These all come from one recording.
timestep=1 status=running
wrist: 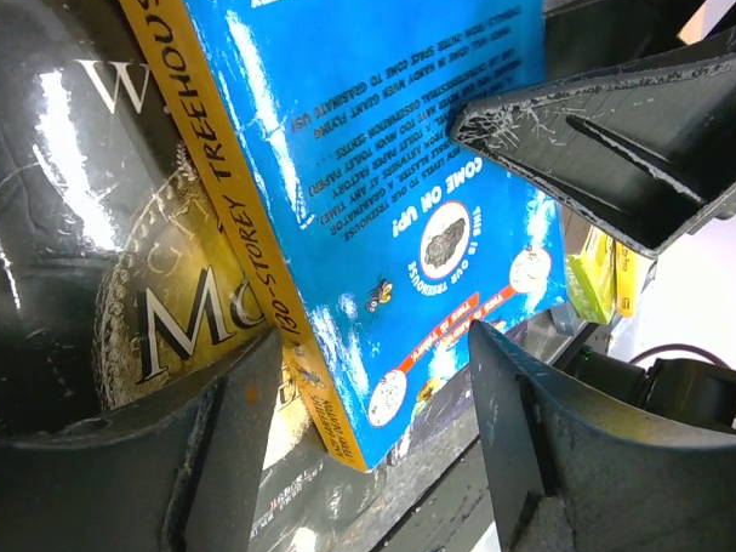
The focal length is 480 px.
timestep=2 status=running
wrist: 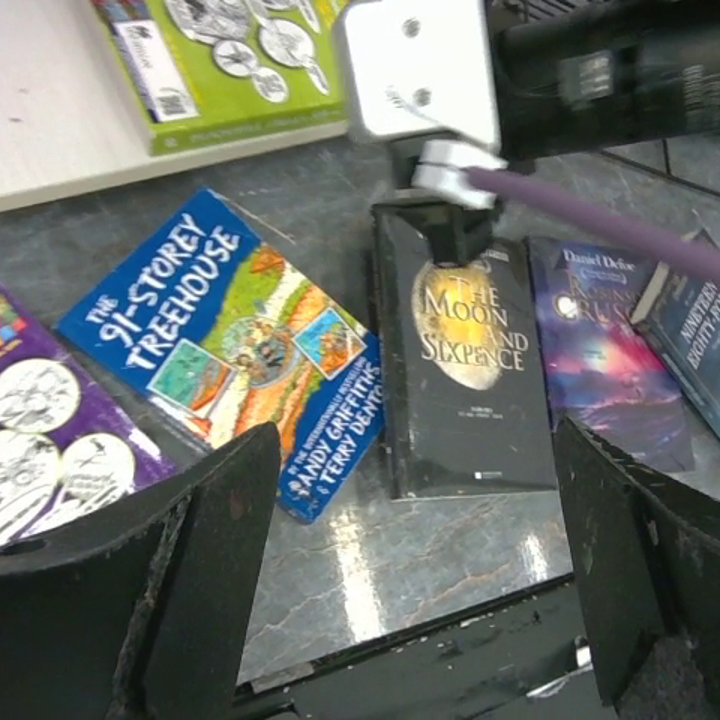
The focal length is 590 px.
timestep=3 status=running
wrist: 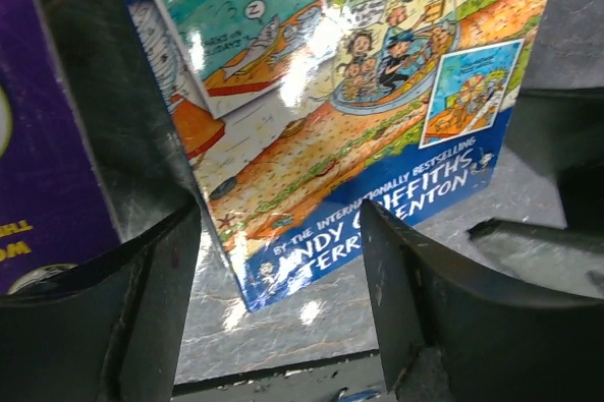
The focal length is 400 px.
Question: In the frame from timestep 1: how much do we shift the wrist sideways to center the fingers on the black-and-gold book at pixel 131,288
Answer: 55 mm to the left

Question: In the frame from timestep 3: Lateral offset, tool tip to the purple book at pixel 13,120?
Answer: 54 mm to the left

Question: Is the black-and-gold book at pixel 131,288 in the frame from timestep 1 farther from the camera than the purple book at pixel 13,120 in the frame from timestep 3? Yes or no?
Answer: Yes

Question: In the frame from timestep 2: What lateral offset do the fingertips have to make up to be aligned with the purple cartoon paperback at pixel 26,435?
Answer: 219 mm to the left

